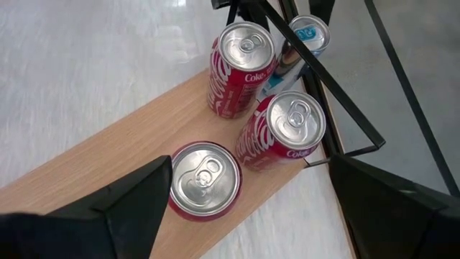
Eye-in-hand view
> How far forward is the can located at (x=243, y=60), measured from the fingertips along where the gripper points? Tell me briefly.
Approx. 12.4 cm.
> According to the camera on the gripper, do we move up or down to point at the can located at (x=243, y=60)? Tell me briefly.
Up, in the image.
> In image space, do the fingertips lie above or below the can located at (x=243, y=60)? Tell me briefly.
In the frame, the fingertips are below the can located at (x=243, y=60).
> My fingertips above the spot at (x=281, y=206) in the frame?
Yes.
